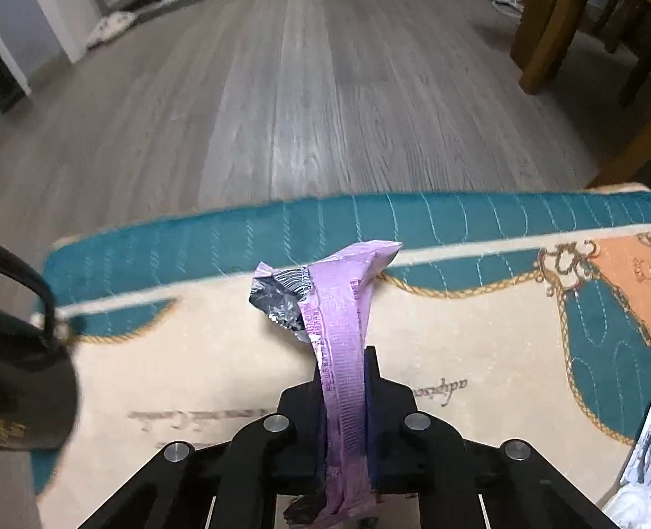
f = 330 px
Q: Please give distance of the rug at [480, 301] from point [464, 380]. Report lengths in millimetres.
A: 41 mm.
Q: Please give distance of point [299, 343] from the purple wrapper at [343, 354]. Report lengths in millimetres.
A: 59 mm.
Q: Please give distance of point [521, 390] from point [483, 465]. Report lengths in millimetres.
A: 93 mm.
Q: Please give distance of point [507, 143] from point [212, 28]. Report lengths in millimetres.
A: 925 mm.
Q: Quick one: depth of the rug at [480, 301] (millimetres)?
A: 151 mm.
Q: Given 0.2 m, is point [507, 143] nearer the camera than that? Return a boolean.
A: False
